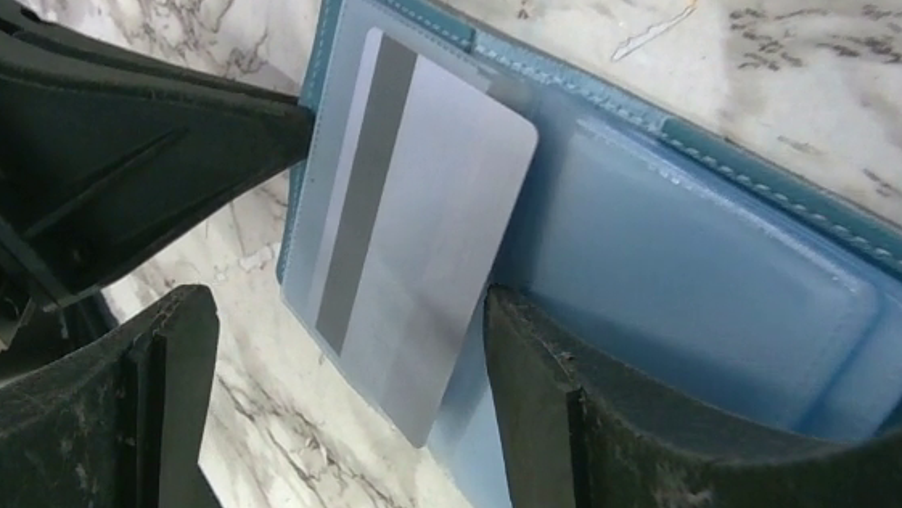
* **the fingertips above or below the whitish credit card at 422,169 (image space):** below
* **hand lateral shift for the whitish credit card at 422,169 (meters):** 0.017 right
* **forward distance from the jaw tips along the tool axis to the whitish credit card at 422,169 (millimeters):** 27
